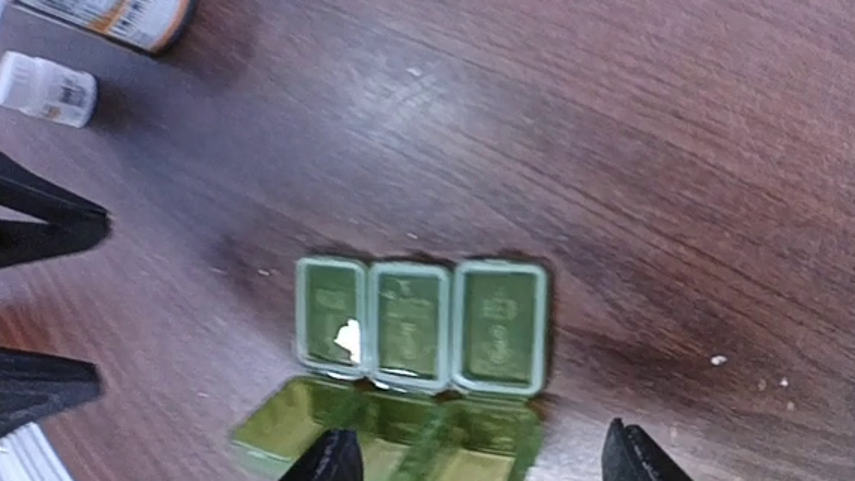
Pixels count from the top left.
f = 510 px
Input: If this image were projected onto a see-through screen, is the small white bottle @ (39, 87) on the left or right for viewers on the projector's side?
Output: left
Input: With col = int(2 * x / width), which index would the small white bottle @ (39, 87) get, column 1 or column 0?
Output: column 0
